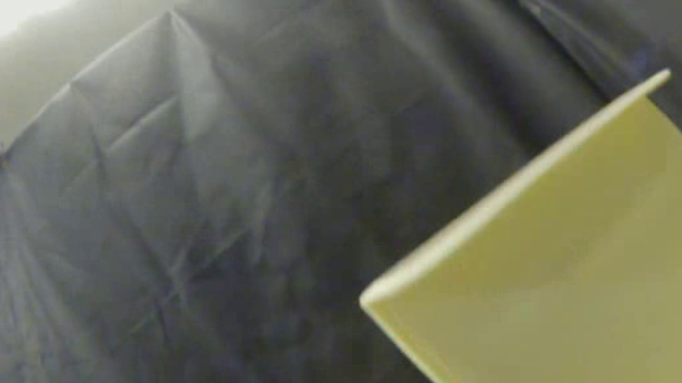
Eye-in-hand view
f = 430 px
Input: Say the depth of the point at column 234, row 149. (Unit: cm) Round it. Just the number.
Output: 84
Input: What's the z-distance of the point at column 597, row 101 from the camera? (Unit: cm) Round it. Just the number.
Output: 79
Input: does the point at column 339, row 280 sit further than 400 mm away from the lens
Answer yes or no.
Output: yes
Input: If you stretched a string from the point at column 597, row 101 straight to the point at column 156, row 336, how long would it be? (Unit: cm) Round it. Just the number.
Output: 105
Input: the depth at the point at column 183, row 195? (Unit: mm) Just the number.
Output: 822
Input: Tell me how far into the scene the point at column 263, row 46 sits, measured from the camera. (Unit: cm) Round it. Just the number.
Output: 93
